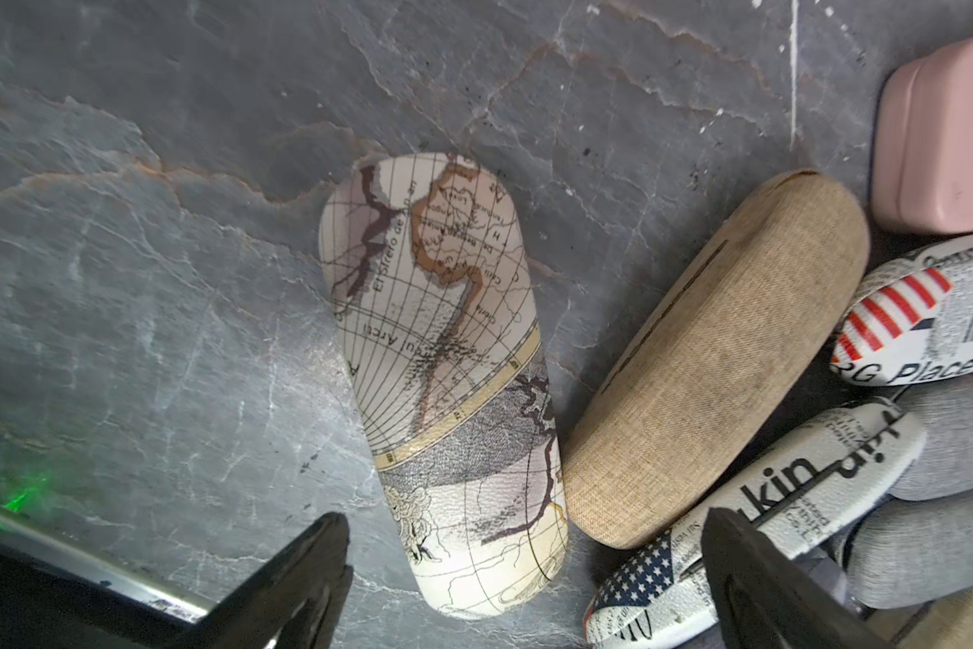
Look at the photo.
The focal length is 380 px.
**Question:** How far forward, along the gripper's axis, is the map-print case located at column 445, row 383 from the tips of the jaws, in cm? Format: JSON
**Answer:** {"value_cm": 3.7}

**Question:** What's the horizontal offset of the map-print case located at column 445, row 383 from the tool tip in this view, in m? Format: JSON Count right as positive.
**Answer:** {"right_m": -0.026}

